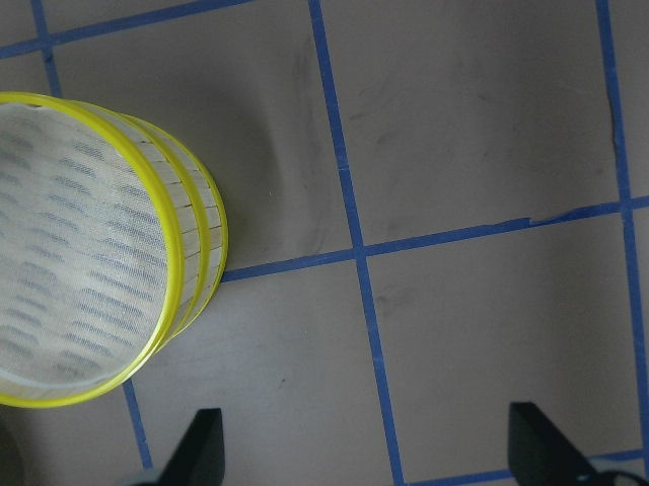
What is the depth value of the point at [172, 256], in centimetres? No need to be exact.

Approx. 31 centimetres

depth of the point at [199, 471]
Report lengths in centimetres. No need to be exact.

Approx. 12 centimetres

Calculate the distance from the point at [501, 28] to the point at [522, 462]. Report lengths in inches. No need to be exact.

Approx. 15 inches

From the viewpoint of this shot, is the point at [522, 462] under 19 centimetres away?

Yes

